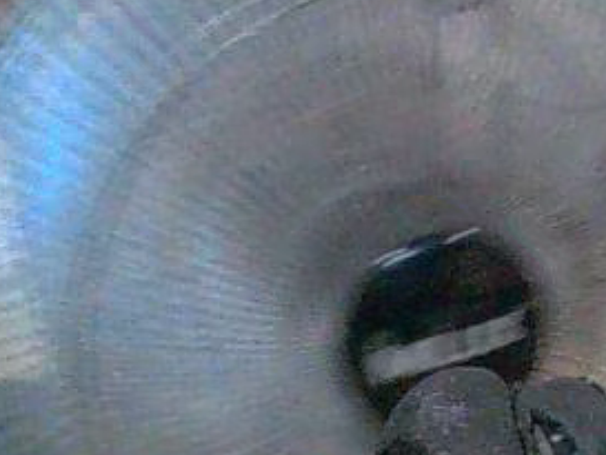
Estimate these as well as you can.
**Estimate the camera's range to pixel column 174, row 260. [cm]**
Around 30.0cm.

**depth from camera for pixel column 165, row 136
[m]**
The depth is 0.296m.

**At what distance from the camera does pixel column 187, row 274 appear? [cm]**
I'd say 30.1cm.

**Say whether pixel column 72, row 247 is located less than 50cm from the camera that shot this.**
yep

